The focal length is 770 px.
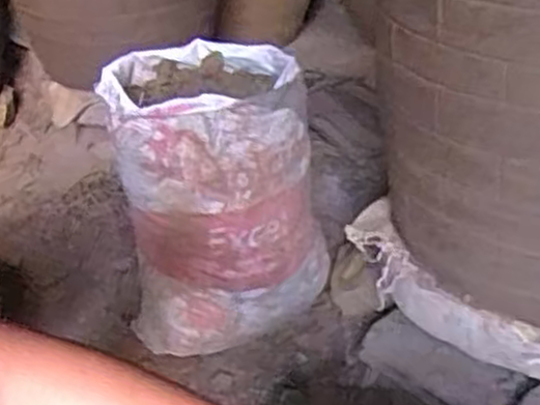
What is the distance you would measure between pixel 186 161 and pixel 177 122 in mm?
52

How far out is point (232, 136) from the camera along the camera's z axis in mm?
1006

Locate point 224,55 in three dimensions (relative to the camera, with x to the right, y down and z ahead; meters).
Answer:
(-0.069, -0.223, 1.168)

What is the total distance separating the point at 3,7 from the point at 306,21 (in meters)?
0.745

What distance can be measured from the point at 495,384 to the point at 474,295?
0.524ft

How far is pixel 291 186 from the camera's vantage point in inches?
42.90

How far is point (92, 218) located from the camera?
145.7 centimetres

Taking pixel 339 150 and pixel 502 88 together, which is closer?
pixel 502 88

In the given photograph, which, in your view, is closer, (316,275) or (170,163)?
(170,163)

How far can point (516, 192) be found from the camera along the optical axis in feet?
2.331

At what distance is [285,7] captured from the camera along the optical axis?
5.932 feet

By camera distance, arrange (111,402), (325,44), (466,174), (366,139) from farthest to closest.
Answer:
(325,44) > (366,139) > (466,174) > (111,402)

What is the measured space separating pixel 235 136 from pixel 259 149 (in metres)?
0.042

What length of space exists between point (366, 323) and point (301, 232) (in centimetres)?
15.9

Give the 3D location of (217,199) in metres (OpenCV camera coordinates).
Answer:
(-0.070, -0.004, 1.028)

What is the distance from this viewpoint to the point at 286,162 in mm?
1069

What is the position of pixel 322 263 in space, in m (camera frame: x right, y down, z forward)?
(0.082, 0.095, 1.221)

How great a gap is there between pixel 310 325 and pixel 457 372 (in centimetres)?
27.9

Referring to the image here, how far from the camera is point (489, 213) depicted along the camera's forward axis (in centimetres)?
74.2

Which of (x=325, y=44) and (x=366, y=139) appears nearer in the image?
(x=366, y=139)

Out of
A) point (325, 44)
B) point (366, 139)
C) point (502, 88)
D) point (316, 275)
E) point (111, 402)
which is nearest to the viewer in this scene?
point (111, 402)

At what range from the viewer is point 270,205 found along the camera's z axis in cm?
105.7

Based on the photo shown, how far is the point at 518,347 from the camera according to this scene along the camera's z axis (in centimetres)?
79.4
